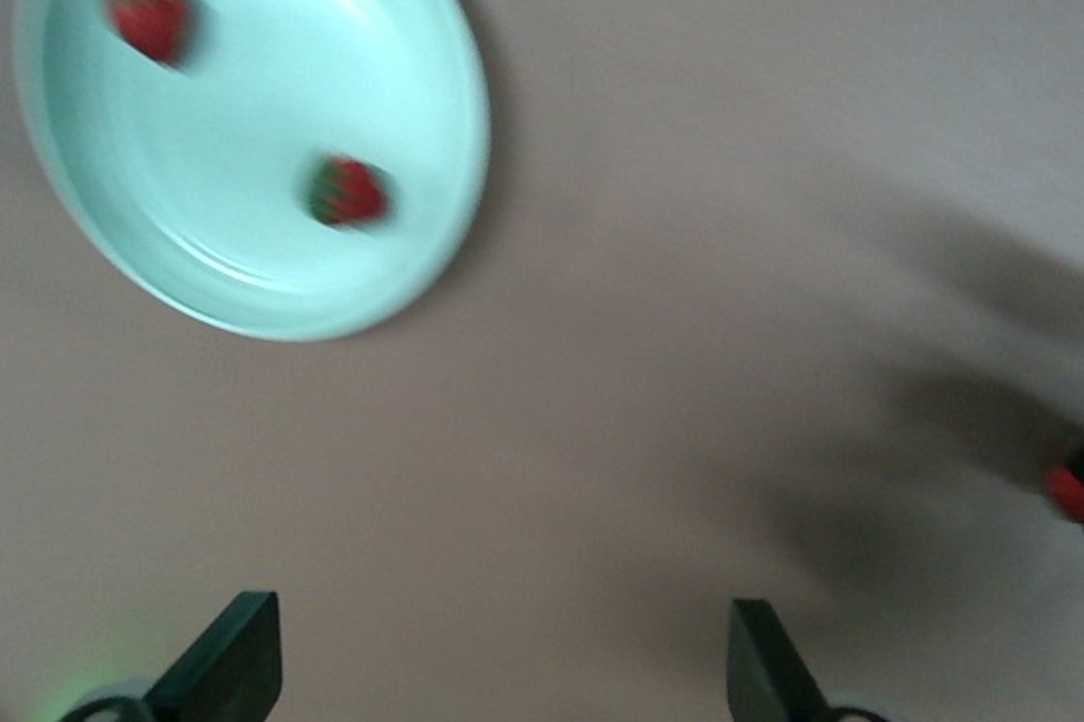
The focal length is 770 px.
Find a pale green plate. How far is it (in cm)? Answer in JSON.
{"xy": [420, 20], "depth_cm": 31.1}
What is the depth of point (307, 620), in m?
0.443
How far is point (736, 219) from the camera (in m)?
0.334
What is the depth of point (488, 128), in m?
0.330
